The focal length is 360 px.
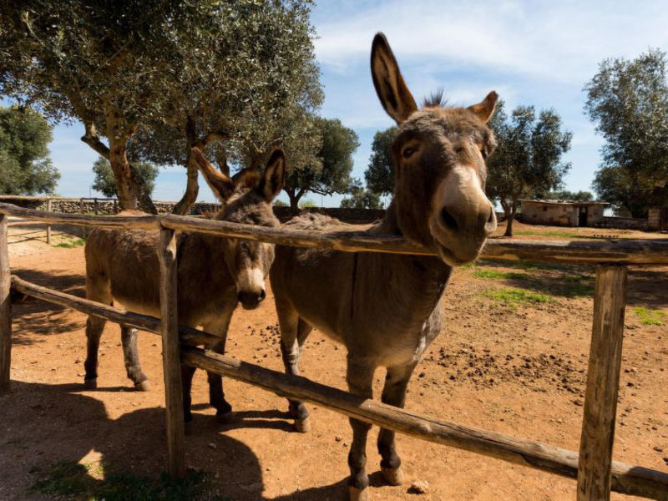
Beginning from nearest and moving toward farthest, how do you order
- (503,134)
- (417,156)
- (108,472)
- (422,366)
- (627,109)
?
(417,156), (108,472), (422,366), (627,109), (503,134)

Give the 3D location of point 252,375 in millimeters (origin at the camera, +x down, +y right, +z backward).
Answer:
(976, -636, -2785)

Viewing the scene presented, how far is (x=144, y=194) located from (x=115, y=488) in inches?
314

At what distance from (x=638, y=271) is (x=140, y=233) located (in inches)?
660

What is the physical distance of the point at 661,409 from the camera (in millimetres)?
4391

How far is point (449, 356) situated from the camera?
232 inches

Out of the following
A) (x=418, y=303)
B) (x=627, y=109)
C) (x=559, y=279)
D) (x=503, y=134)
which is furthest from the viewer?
(x=503, y=134)

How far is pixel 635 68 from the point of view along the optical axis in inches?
581

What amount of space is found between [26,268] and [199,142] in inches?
286

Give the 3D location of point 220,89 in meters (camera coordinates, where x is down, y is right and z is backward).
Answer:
(-3.86, -2.71, -8.55)

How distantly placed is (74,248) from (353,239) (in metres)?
16.8

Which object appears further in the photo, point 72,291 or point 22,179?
point 22,179

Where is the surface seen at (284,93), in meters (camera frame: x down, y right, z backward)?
(-4.34, -1.38, -9.87)

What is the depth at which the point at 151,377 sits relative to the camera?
17.6 ft

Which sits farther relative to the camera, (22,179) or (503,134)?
(22,179)

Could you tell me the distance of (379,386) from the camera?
5.08 meters

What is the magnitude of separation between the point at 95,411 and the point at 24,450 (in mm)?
860

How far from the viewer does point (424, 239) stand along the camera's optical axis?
1.93m

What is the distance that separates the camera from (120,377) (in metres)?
5.38

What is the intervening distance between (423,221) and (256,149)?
30.4 ft

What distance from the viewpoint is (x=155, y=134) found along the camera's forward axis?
43.8 ft

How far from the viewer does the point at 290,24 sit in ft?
32.0
